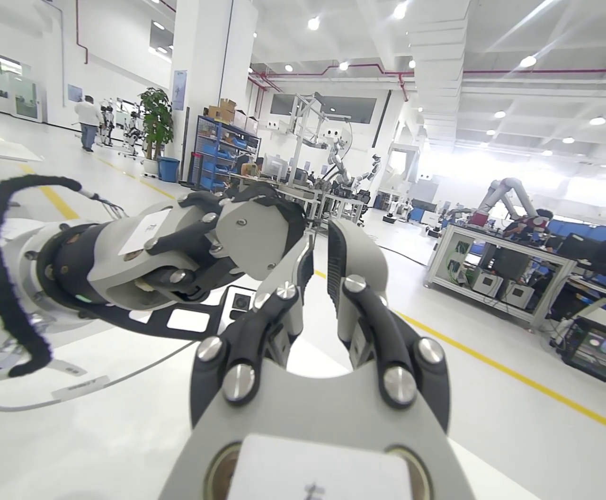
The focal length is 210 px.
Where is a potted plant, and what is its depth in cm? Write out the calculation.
Pixel: (154, 99)
Opposite edges: (144, 131), (172, 130)
Apparent size = √((172 - 144)² + (131 - 130)²) = 28 px
True size ≈ 50.5 cm
Depth = focal length × true size / apparent size = 210 × 50.5 / 28 = 378.8 cm
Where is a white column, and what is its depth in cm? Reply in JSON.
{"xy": [213, 31], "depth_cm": 359.7}
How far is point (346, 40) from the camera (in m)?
4.595
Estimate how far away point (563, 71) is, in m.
3.590
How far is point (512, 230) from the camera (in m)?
2.863
